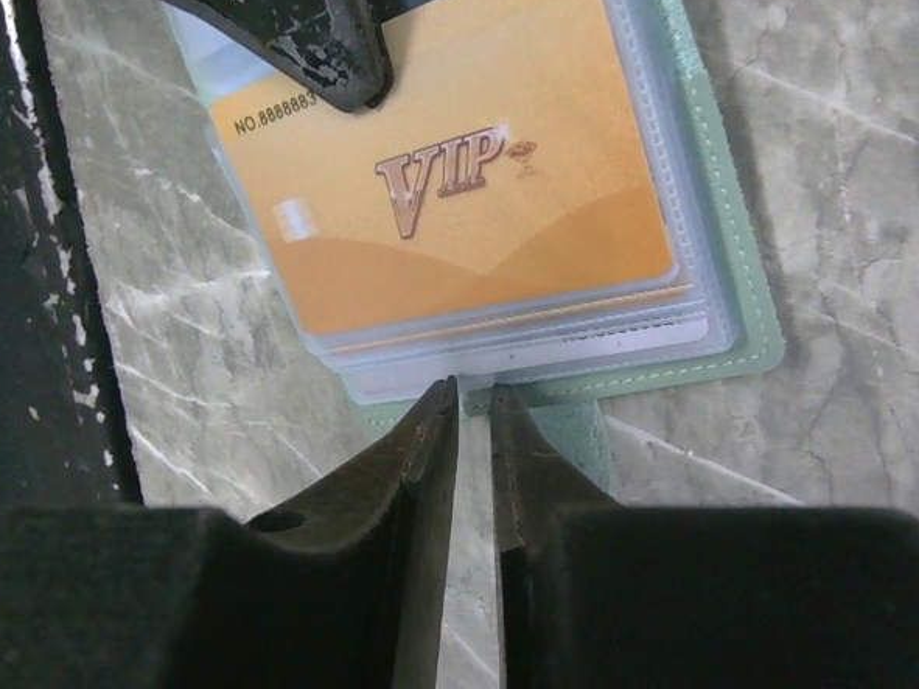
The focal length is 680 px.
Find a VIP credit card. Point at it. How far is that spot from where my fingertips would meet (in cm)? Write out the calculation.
Where the fingertips would meet: pixel (471, 397), depth ≈ 14.9 cm
VIP credit card: pixel (450, 202), depth ≈ 12.6 cm
Forward = object depth - fingertip depth = 12.6 - 14.9 = -2.3 cm
Right of the fingertips ≈ -0.3 cm
Down from the fingertips ≈ -3.9 cm
Straight-line distance = √(forward² + right² + down²) = √((-2.3)² + (-0.3)² + (-3.9)²) = 4.5 cm
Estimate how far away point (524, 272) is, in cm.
12.9
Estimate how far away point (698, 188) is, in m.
0.12
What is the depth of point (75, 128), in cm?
17.6
